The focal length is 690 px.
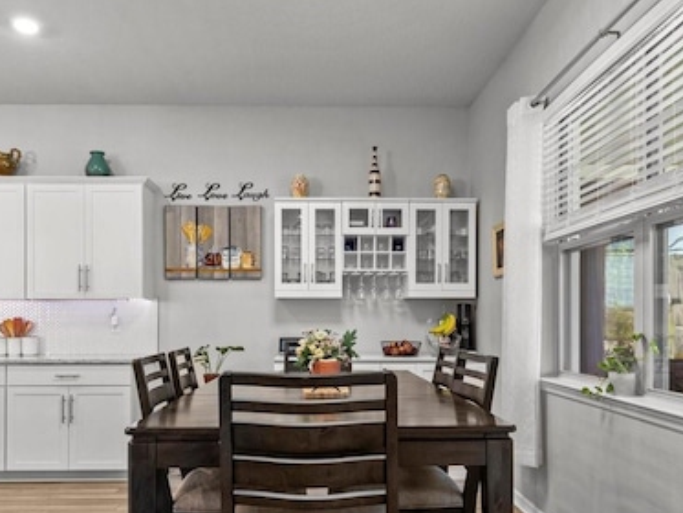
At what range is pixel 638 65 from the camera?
2.82 metres

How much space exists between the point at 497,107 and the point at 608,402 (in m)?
2.56

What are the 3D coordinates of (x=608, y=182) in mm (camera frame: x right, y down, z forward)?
(1176, -319, 3113)

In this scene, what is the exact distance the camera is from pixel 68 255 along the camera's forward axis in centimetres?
508

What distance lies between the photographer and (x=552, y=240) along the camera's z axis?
3.79 m

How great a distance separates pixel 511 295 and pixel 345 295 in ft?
6.09

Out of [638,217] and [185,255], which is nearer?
[638,217]

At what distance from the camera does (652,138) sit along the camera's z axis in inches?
106

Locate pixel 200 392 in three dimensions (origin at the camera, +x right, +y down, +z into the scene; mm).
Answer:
(-567, 550, 2720)

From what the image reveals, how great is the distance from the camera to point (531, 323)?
12.5 ft

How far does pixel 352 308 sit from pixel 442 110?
1770 mm

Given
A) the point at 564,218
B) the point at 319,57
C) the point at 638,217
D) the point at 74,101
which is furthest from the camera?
the point at 74,101

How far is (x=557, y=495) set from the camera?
3544 mm

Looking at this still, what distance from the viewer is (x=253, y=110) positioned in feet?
18.6

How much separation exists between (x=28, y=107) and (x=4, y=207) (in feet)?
3.10

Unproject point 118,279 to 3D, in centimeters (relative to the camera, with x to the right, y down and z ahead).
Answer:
(-166, 18, 509)

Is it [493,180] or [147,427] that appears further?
[493,180]

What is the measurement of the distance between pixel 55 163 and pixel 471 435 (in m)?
4.72

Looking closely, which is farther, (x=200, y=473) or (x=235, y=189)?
(x=235, y=189)

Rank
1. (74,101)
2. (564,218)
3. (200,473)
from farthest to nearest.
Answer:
(74,101) → (564,218) → (200,473)

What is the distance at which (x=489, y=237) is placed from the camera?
5.08 metres

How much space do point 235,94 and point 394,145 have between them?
1.33m

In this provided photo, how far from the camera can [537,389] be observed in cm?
376
